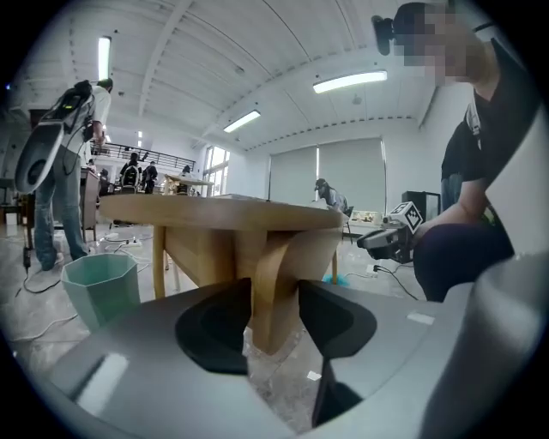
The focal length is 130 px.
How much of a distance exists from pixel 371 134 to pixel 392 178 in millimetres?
1239

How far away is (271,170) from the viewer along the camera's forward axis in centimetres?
449.7

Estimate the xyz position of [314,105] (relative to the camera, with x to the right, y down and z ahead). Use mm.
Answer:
(905, -2500, 2272)

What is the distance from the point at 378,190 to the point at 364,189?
361 millimetres

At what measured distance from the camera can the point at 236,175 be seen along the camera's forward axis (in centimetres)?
525.9

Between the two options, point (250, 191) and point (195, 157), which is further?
point (195, 157)

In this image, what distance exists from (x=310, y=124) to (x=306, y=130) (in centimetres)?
31.6

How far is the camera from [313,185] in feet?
11.90

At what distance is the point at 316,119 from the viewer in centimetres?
277.9

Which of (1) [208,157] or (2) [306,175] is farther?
(1) [208,157]

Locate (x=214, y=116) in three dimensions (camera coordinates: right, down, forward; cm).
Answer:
(-157.2, -267.9, 273.0)

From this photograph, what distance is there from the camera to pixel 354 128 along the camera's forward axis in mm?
2670

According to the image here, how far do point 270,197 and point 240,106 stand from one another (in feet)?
9.57

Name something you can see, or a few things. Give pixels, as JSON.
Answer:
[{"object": "curved wooden table leg", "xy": [274, 282]}]

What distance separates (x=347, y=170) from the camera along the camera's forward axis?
3.03m

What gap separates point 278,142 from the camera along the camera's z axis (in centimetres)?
404.9

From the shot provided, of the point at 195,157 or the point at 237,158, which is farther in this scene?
the point at 195,157

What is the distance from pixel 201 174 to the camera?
25.118ft
